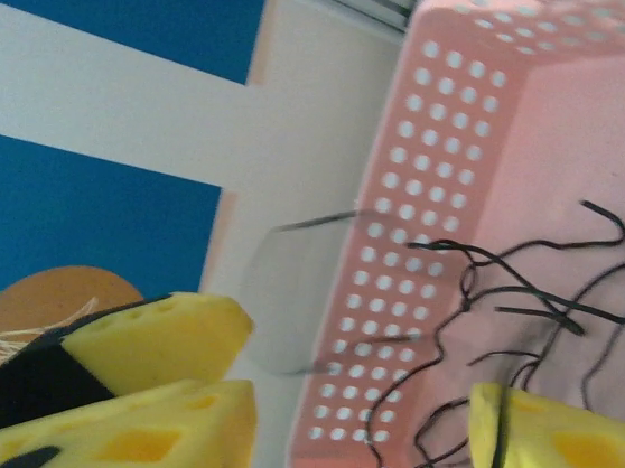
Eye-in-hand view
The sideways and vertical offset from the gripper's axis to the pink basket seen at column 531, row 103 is 98 mm to the right and 31 mm up.
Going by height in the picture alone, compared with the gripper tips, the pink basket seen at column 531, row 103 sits higher.
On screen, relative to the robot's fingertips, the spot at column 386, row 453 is lower.
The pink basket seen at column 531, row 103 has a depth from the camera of 252 mm.
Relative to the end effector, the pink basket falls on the right.
